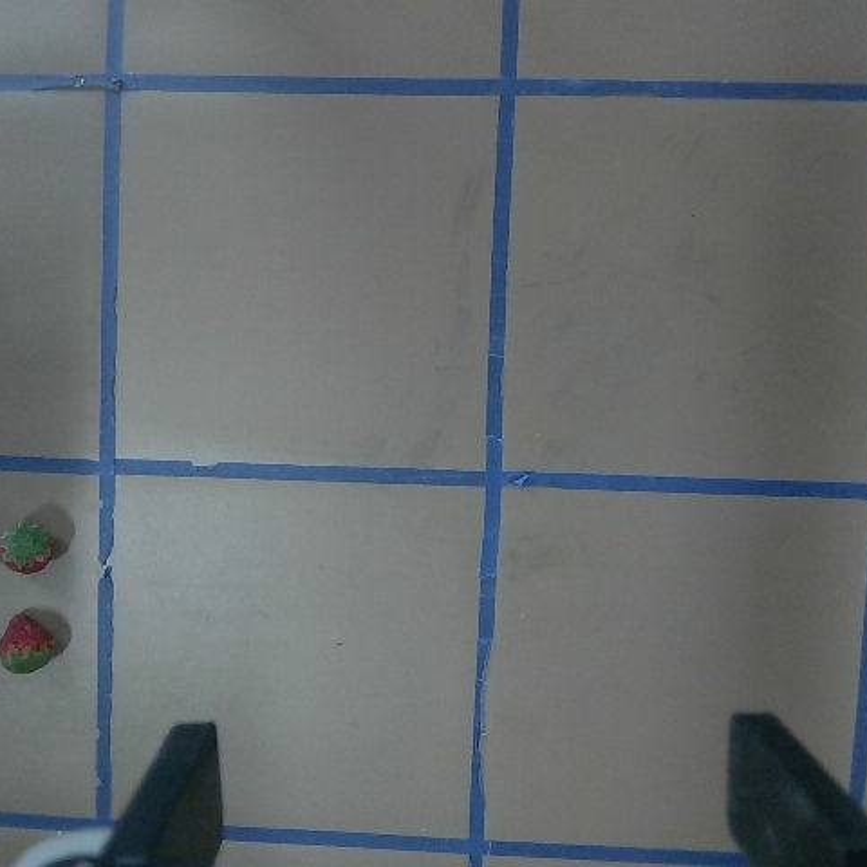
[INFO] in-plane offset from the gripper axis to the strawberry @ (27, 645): left by 24.9 cm; down by 10.9 cm
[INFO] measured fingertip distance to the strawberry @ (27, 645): 44.0 cm
